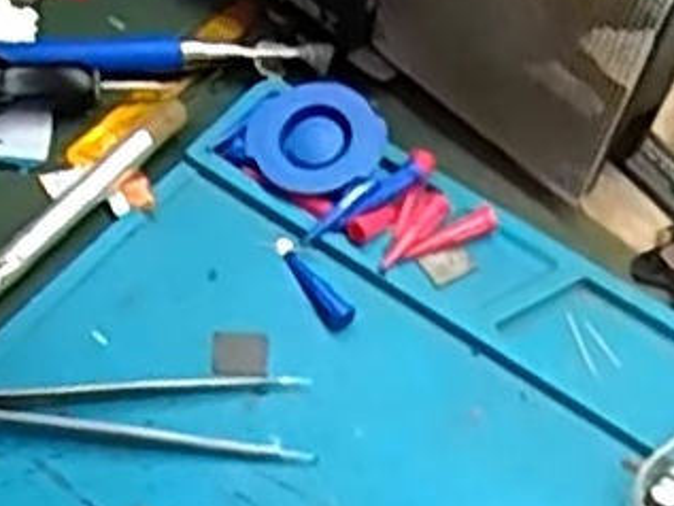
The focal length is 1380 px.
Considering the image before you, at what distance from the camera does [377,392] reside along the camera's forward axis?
35.3 cm

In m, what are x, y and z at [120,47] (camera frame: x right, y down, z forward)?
(-0.064, -0.061, 0.408)

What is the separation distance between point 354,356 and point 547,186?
8.1 cm

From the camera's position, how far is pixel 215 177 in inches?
15.23

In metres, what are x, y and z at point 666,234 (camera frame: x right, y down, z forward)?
(0.091, -0.005, 0.397)

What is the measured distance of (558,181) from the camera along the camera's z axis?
39.7 centimetres

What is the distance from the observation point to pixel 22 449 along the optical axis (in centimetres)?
33.1

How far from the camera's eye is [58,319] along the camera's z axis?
35.4cm

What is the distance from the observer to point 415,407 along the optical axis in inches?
13.81

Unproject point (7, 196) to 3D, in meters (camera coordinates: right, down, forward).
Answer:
(-0.092, -0.016, 0.381)

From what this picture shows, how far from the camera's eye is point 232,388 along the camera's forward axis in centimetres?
34.8

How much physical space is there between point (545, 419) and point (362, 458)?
0.048m

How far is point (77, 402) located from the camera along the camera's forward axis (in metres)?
0.336

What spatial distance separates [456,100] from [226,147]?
0.069 metres

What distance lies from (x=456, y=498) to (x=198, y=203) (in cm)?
11.0

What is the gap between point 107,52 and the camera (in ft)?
1.337
